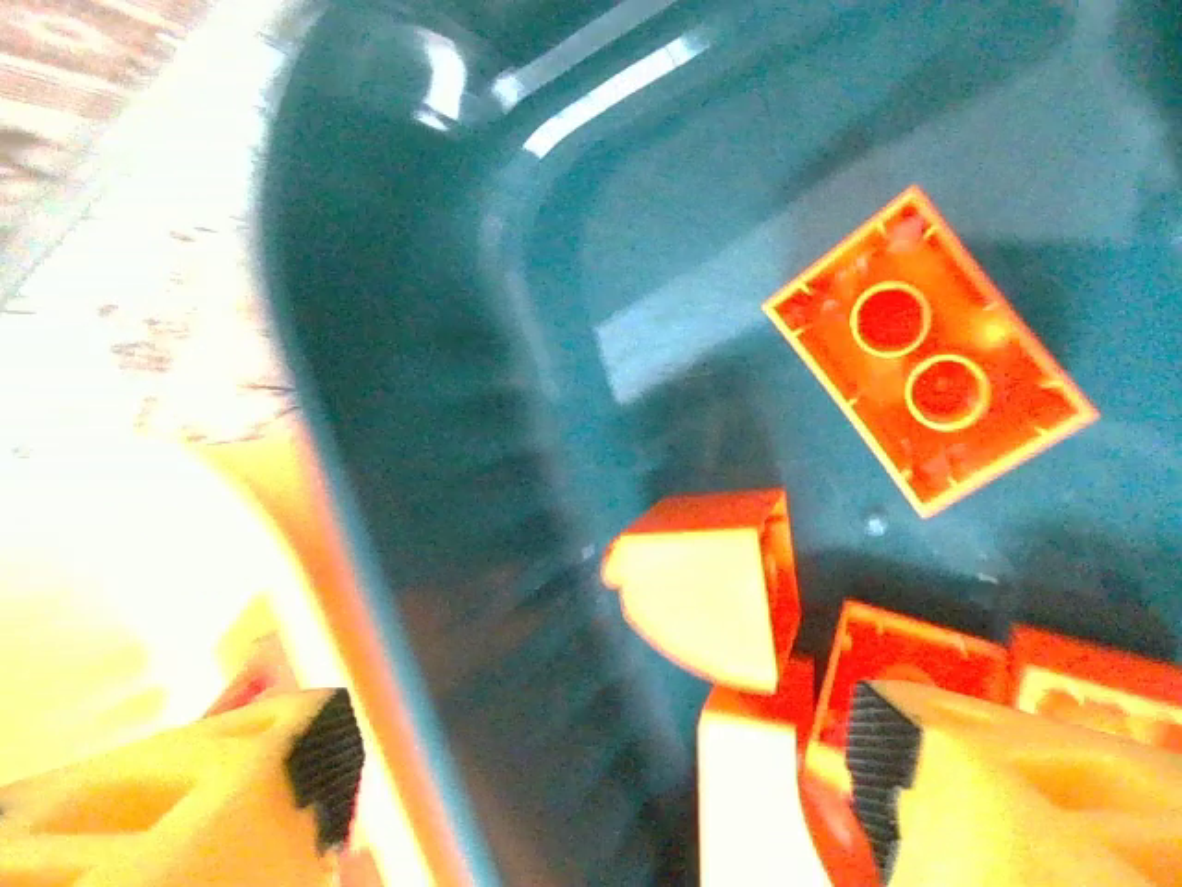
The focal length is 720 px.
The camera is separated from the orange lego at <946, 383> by 123 millimetres.
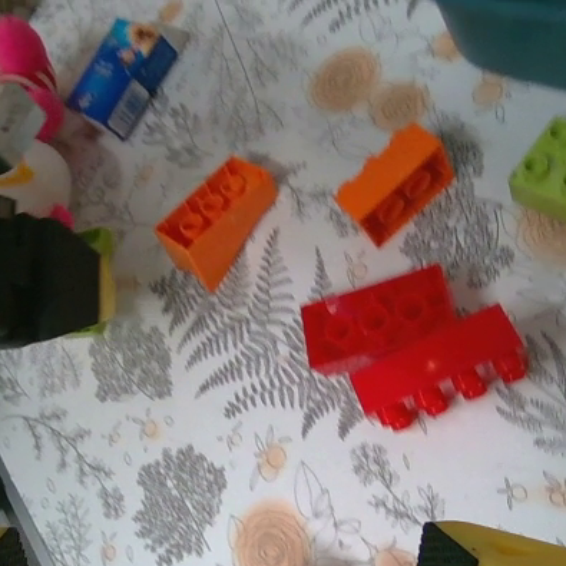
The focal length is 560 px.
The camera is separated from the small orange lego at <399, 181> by 241 millimetres.
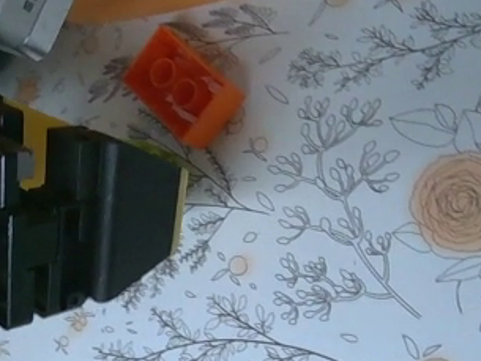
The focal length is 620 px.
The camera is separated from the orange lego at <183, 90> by 272 millimetres.
